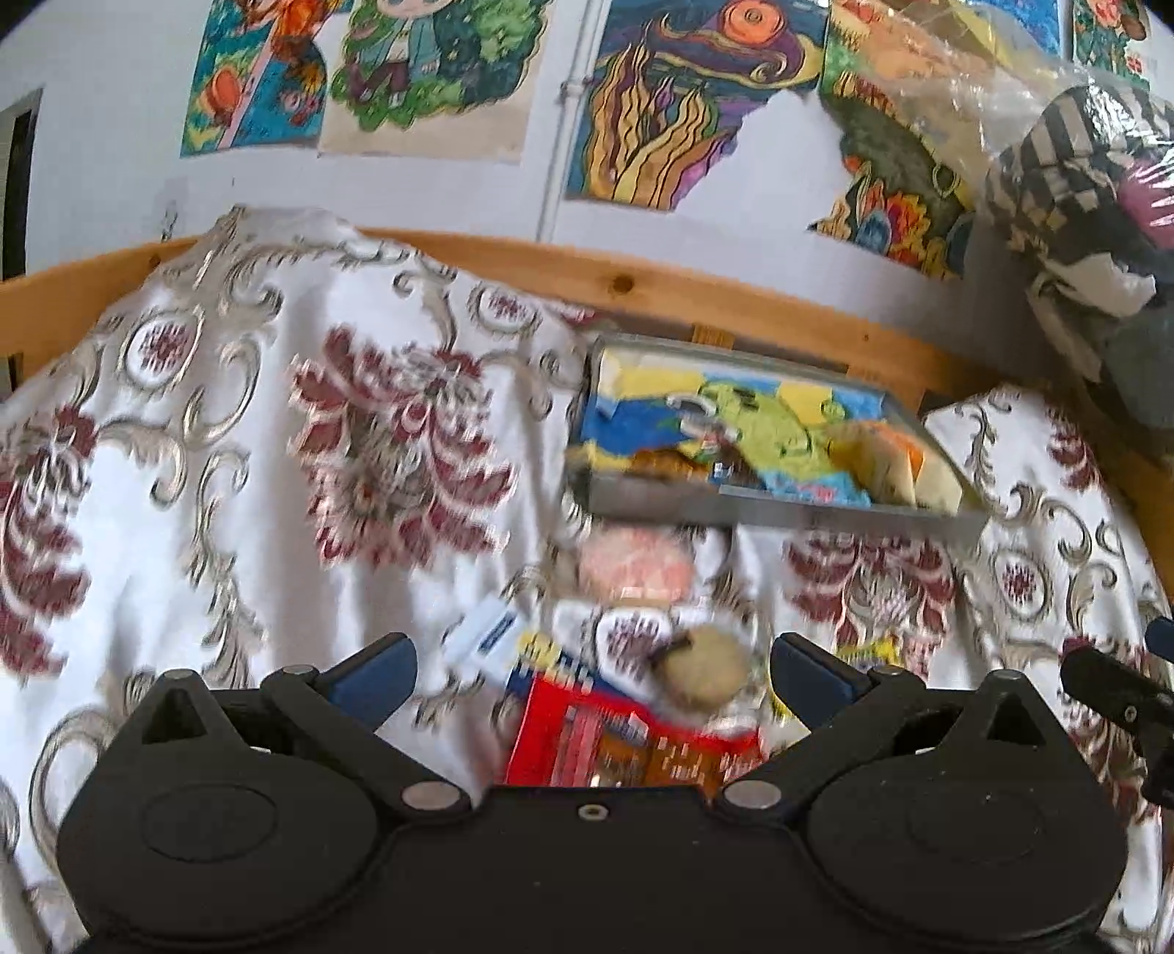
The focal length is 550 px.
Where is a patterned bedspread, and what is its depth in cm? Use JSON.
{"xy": [257, 478], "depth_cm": 26.1}
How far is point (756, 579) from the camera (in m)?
0.35
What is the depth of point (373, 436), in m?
0.30
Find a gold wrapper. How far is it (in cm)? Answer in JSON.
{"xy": [661, 464], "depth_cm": 37.9}
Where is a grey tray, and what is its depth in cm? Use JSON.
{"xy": [771, 512], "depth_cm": 37.8}
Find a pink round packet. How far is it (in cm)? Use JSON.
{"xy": [635, 566], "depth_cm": 34.4}
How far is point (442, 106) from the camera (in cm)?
48.5
